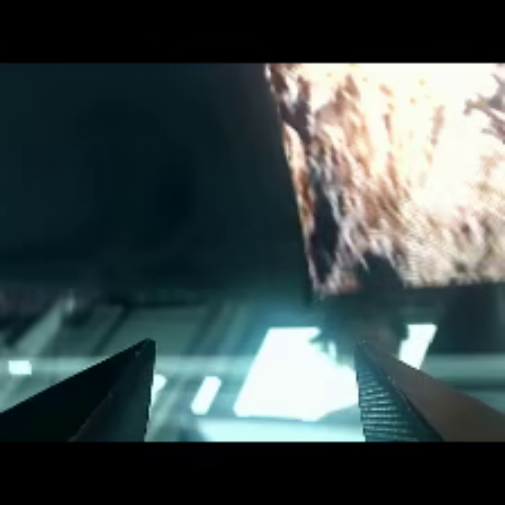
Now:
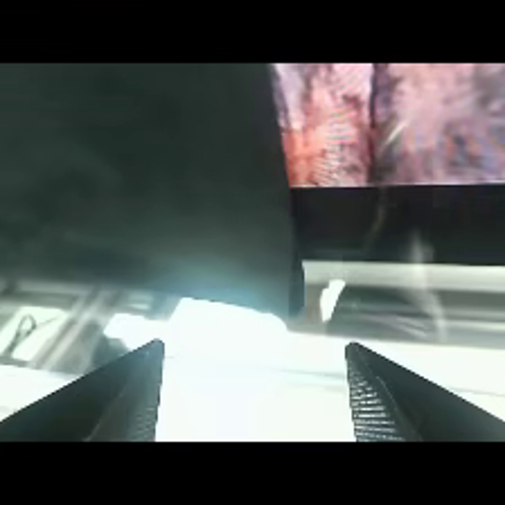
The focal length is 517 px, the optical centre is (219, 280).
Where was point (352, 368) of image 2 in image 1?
on the gripper
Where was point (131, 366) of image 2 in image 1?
on the gripper
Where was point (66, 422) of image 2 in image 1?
on the gripper
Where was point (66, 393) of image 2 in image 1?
on the gripper
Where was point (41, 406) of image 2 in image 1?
on the gripper
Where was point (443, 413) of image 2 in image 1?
on the gripper
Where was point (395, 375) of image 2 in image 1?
on the gripper
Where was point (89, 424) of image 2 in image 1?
on the gripper
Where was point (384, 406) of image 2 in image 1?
on the gripper
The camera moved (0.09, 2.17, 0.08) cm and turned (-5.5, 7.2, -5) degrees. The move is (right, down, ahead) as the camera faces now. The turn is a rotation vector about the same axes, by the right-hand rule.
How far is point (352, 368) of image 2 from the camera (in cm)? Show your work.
Match in image 1: it moves with the camera, so can't triangulate
Depth by eye ≈ 15.6 cm
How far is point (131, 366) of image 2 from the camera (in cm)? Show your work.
Match in image 1: it moves with the camera, so can't triangulate
Depth by eye ≈ 14.1 cm
